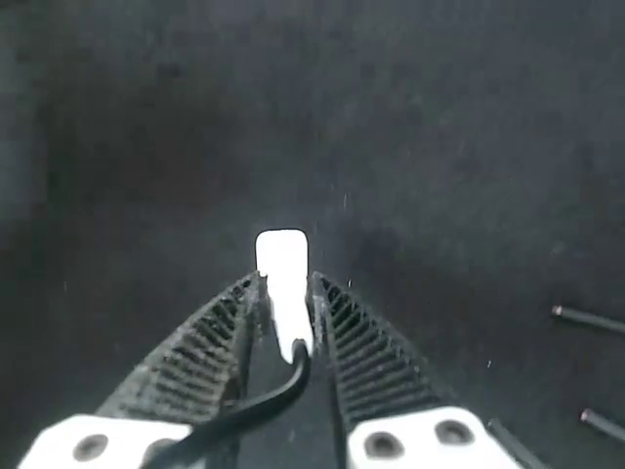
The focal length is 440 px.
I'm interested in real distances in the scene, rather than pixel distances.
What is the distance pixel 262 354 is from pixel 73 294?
0.258 ft

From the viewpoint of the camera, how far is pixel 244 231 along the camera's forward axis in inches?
6.84

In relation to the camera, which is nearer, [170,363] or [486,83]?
[170,363]

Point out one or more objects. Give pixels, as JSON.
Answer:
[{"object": "black lead", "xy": [265, 399]}]

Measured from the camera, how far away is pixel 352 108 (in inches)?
6.68

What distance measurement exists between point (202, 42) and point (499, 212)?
13.1 cm

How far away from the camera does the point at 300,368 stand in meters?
0.114

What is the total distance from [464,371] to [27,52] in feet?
0.691

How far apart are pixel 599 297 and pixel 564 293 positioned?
14 mm

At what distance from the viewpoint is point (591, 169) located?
170 millimetres

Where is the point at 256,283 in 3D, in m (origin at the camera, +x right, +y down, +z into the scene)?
(-0.014, 0.016, 0.126)

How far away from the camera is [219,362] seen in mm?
95

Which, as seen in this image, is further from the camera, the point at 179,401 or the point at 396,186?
the point at 396,186

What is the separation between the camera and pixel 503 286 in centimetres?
17.4

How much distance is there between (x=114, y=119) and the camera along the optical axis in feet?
0.562

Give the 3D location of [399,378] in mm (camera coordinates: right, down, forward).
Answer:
(19, 31, 91)

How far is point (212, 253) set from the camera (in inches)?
6.88
